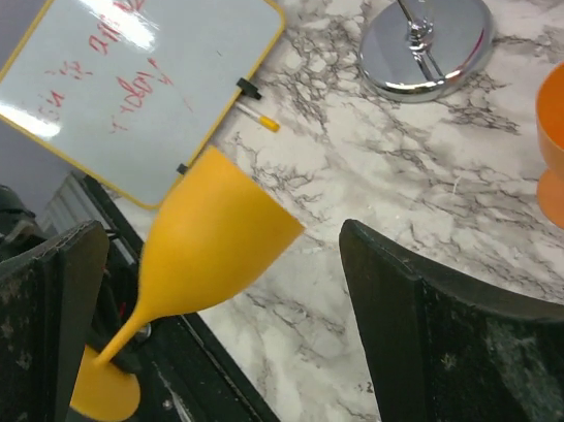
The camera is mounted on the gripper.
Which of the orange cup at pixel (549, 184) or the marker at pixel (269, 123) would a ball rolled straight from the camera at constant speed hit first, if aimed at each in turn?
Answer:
The orange cup.
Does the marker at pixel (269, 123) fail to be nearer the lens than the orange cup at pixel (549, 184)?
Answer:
Yes.
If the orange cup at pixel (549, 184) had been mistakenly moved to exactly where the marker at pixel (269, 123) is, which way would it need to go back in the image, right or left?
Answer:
Right.
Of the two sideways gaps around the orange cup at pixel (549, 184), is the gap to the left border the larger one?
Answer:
Yes.
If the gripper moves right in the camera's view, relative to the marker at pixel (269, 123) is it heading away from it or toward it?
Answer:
Toward it.
